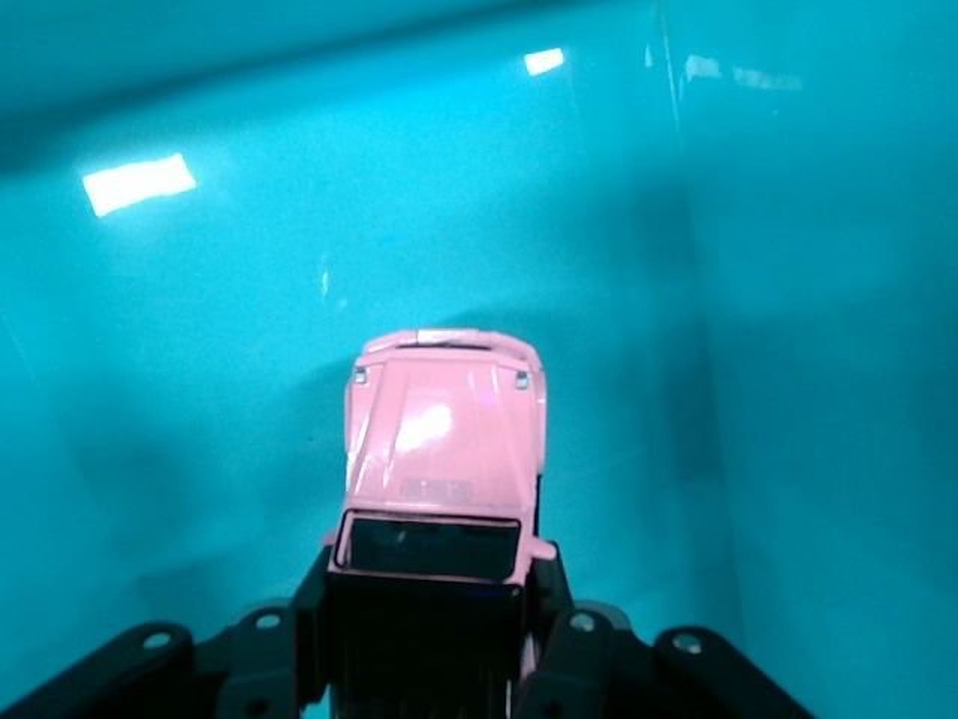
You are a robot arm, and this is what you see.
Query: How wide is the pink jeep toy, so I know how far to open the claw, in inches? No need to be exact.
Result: 2 in
